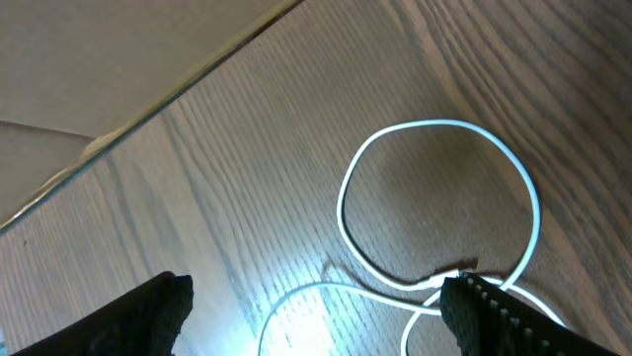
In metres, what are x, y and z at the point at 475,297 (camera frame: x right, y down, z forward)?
(0.042, 0.032, 0.085)

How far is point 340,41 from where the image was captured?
21.9 centimetres

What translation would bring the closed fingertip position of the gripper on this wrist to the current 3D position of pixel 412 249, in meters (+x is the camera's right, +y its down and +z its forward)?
(0.058, 0.010, 0.100)

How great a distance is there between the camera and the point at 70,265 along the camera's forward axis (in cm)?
28.2

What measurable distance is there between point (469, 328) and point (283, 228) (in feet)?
0.49

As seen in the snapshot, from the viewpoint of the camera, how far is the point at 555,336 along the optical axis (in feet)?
0.20

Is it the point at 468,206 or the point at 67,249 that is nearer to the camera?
the point at 468,206

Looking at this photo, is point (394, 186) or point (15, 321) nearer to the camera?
point (394, 186)

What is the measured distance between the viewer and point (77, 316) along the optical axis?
0.28 m

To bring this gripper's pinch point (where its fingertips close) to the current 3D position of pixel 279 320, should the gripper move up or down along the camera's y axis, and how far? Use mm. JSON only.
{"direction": "down", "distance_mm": 64}

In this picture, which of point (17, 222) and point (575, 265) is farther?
point (17, 222)

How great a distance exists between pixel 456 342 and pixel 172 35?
25.9 centimetres

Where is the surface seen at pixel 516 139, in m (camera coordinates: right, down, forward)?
(0.114, -0.022, 0.182)

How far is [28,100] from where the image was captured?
20.3cm

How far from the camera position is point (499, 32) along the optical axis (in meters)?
0.19

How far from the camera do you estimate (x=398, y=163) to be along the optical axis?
202 mm

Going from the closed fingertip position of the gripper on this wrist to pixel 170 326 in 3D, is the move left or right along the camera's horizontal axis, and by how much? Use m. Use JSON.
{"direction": "left", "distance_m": 0.042}

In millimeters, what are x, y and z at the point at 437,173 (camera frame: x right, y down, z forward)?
(72, -3, 194)

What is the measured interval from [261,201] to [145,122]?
128mm

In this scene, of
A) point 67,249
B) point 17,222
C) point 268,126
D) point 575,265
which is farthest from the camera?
point 17,222

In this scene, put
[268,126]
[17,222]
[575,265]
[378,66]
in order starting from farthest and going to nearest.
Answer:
[17,222] → [268,126] → [378,66] → [575,265]

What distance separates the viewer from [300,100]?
0.739 ft

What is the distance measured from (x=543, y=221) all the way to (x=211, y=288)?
22.0 cm

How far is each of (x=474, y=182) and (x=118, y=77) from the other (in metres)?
0.24

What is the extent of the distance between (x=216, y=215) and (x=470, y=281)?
0.628ft

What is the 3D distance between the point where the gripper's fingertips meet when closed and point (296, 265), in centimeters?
12.6

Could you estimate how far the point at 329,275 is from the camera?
21.1cm
